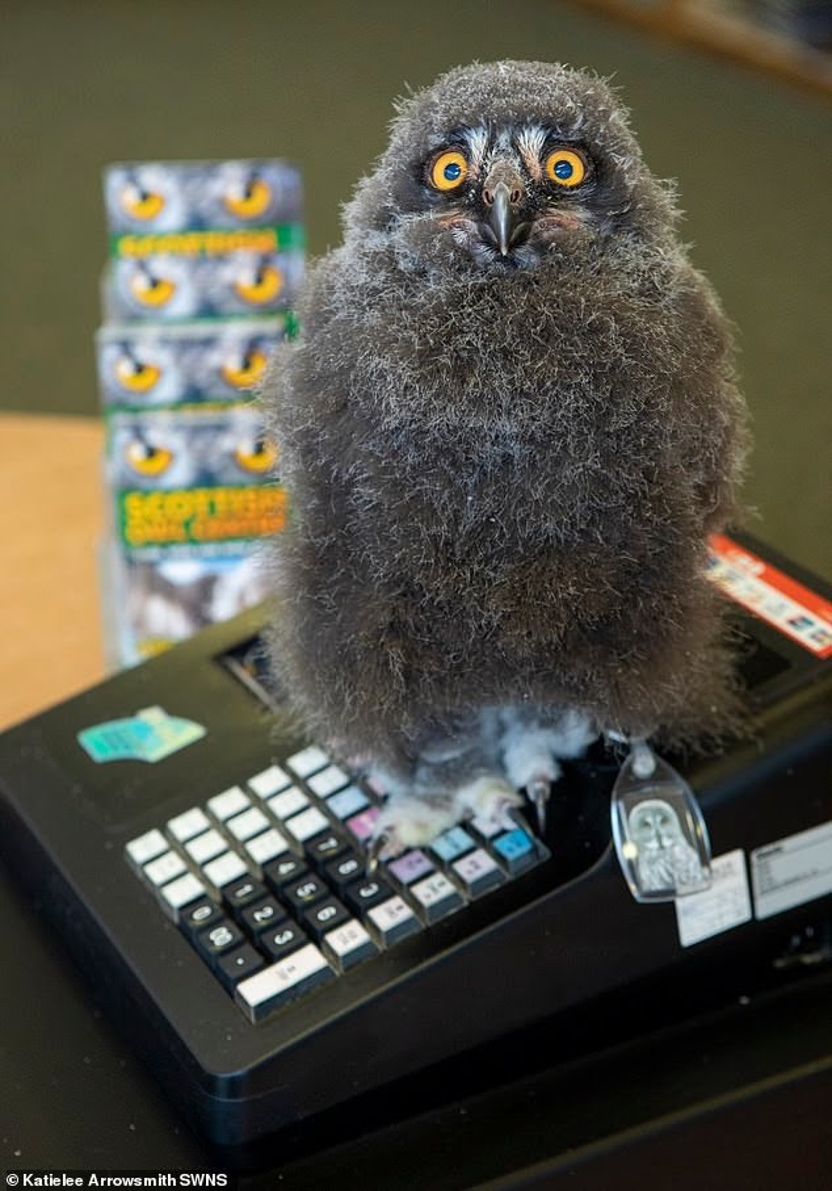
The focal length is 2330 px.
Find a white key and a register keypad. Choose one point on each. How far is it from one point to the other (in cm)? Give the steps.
White key: at (282, 982), depth: about 82.9 cm
Register keypad: at (310, 879), depth: about 86.5 cm
Gap across the image: about 3.3 cm
Depth gap = 86.5 - 82.9 = 3.6 cm
Straight-line distance = sqrt(gap across the image^2 + depth gap^2) = sqrt(3.3^2 + 3.6^2) = 4.9 cm
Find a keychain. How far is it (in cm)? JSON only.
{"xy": [658, 829], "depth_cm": 84.9}
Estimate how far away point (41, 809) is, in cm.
92.9
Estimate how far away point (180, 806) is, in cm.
91.6
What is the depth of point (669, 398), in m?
0.801
